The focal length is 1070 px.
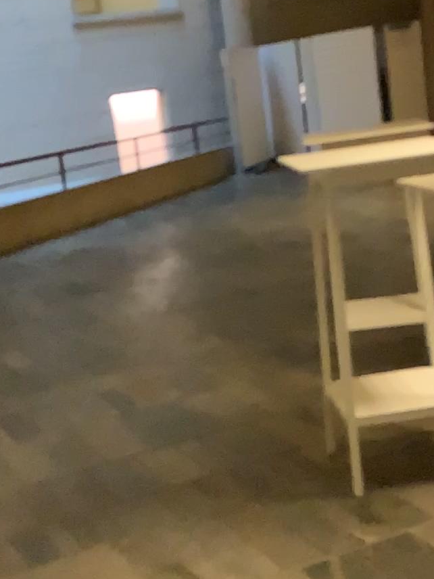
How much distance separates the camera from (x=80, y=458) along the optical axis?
4455 mm

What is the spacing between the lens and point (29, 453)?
4584 mm

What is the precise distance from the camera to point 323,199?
3681 mm

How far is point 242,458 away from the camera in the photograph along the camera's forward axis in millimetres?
4229

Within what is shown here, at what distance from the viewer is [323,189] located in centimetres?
366
